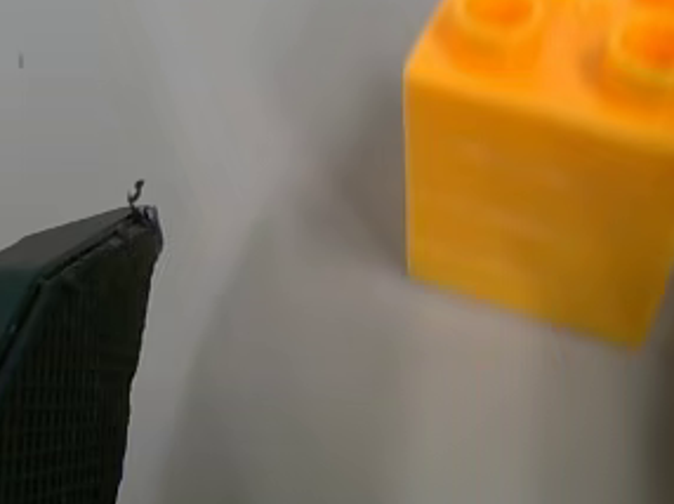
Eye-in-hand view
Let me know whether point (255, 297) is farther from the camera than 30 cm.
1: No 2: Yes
1
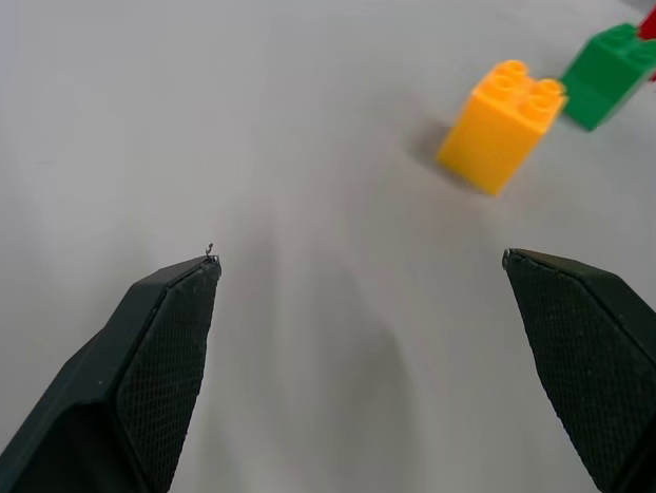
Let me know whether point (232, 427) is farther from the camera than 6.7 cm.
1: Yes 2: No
1
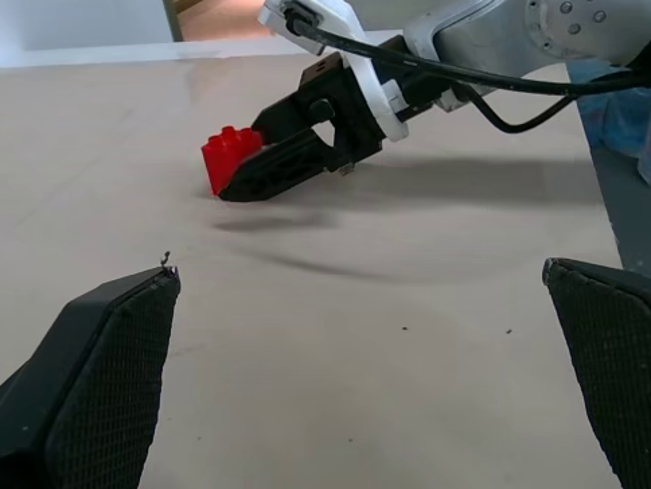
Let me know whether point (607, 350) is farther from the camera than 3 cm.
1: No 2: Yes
2
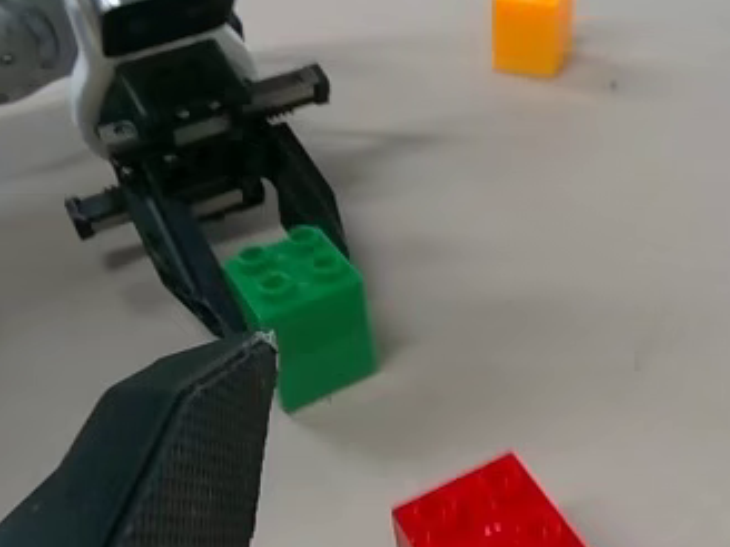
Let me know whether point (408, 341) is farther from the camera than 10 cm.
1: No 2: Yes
2
